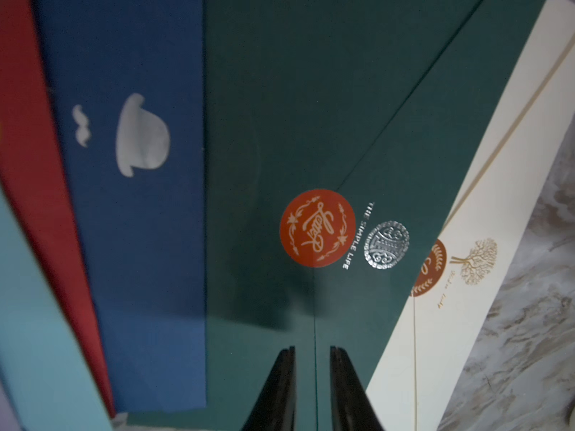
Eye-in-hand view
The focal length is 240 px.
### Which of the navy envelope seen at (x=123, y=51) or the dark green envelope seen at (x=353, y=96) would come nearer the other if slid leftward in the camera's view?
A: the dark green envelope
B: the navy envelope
A

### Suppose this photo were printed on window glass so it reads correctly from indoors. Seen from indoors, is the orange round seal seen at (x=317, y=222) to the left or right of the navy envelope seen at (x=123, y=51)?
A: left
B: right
B

